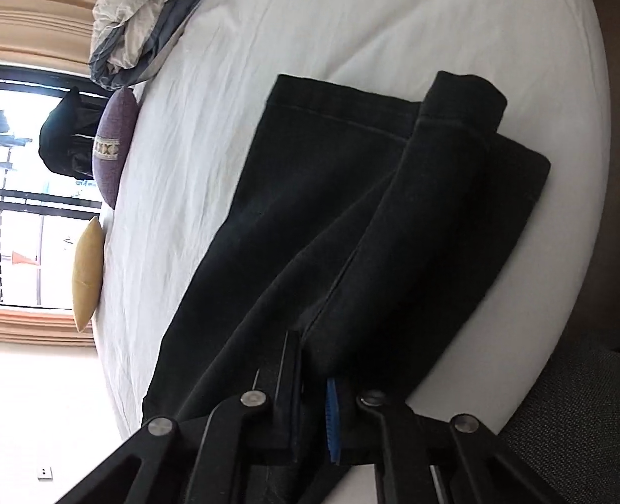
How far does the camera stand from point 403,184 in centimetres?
10.7

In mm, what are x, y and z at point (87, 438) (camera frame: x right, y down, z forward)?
(-1241, 1025, 1149)

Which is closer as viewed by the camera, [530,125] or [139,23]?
[530,125]

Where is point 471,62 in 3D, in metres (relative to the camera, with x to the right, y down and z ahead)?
(0.080, -0.095, 0.117)

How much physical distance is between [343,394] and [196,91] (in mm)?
459

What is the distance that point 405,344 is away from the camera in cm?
12.3

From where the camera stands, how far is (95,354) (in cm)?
199.5

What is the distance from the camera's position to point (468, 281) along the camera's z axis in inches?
4.36

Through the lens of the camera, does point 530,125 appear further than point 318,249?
No

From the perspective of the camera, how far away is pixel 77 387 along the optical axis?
59.99 inches

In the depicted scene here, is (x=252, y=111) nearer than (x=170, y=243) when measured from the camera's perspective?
Yes

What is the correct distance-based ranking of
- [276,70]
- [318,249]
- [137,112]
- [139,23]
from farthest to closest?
[137,112] → [139,23] → [276,70] → [318,249]

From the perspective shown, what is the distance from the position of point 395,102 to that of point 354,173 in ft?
0.141

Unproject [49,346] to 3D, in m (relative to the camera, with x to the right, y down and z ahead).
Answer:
(-2.136, 0.752, 1.769)

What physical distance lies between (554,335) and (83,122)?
2.438 m

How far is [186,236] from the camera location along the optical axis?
1.095 feet

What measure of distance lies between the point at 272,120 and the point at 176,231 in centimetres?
23.6

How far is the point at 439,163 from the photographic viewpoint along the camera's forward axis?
3.87 inches

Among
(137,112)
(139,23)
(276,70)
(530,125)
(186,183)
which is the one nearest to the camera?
(530,125)

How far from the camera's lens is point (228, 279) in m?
0.206

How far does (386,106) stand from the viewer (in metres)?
0.140

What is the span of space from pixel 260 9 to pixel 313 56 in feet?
0.625

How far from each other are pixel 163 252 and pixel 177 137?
0.178m
